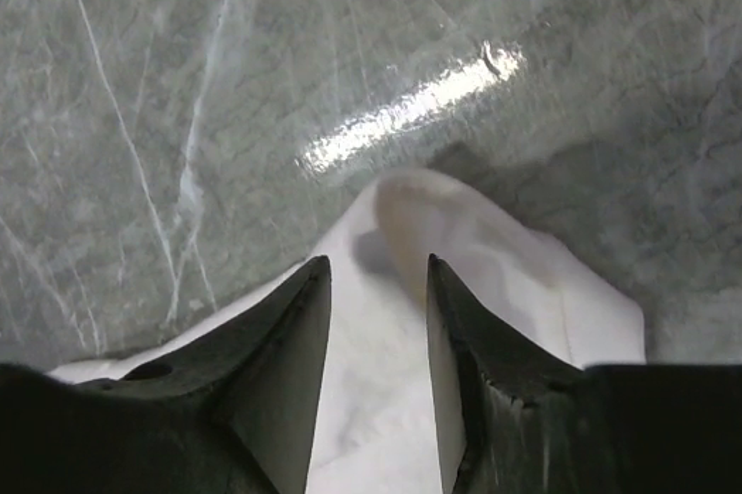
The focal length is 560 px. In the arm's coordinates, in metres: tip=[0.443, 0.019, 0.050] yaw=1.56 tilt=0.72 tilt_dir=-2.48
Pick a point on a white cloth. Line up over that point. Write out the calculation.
White cloth: pixel (374, 491)
Where the gripper would land: (415, 242)
Offset right in the image ≈ -0.018 m
Offset up in the image ≈ -0.109 m
Image right, in the arm's axes = (cos(yaw), sin(yaw)) = (cos(1.56), sin(1.56)) = (0.011, 1.000)
Image up, in the arm's axes = (-sin(yaw), cos(yaw)) = (-1.000, 0.011)
Move = offset right * image right + offset up * image up = -0.018 * (0.011, 1.000) + (-0.109) * (-1.000, 0.011) = (0.109, -0.019) m
Goal = tip + move = (0.443, 0.019) + (0.109, -0.019) = (0.552, 0.000) m
Distance to move = sqrt(0.109^2 + (-0.019)^2) = 0.111 m
Lined up before the move (within 0.02 m)? 0.111 >= 0.02, so no
